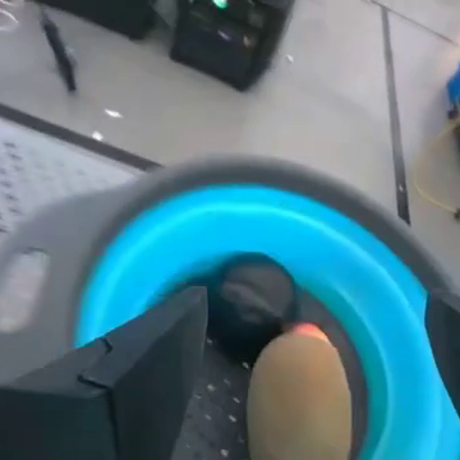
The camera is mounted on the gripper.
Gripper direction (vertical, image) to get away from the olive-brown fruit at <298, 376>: up.
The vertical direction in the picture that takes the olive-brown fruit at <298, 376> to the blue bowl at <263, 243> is up.
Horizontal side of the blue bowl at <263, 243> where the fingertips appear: right
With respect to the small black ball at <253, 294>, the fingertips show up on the right side of the frame.
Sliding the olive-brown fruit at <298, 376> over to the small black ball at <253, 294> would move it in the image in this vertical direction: up.
